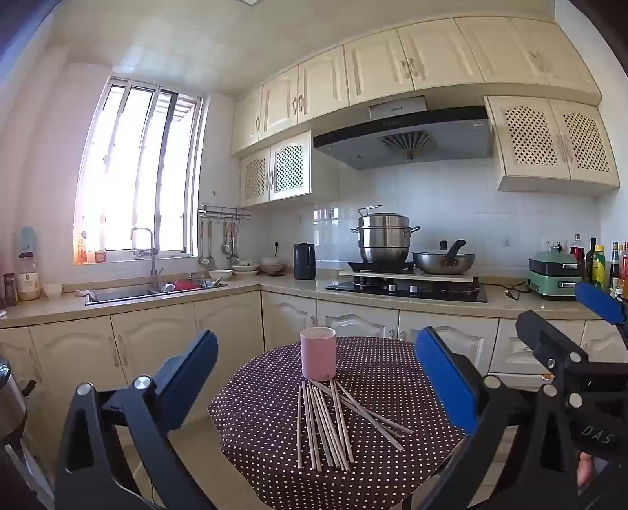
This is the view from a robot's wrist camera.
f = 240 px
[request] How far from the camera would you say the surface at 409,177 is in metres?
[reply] around 1.39m
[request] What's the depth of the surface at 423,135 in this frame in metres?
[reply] around 1.02m
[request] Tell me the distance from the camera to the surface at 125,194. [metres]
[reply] around 1.22m
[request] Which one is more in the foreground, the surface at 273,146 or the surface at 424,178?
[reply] the surface at 424,178
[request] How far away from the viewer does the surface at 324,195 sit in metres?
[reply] around 1.58m
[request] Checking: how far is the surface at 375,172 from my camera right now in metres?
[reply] around 1.53m
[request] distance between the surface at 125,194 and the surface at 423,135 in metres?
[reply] around 1.87m
